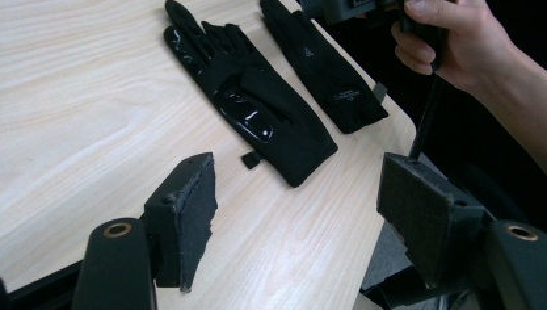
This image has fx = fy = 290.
Is the distance from the camera to the spot at (109, 45) smaller than the distance from the camera to the spot at (46, 75)? -> No.
Which is at less depth: the spot at (501, 40) or the spot at (116, 138)? -> spot at (116, 138)
Checking: how far is the spot at (184, 132) from my camera right now in centimetres? Just the number. -> 23.3
Next, the distance between the spot at (501, 40) and the spot at (116, 138). (Unit: centimetres) Just the number. -> 32.6
Which object, the spot at (518, 233) or the spot at (243, 57), has more distance to the camera? -> spot at (243, 57)
Distance from the spot at (184, 132) to the spot at (46, 75) in centimetres? Just the number. -> 10.1
